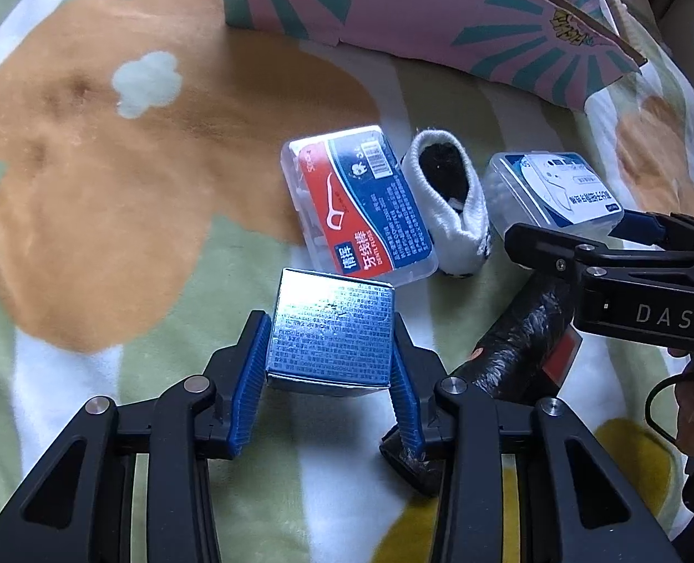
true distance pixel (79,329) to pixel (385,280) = 5 inches
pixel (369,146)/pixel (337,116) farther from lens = Pixel (337,116)
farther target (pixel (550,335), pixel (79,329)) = Pixel (550,335)
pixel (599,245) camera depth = 4 inches
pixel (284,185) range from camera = 6 inches
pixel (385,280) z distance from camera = 6 inches
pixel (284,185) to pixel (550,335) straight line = 6 inches
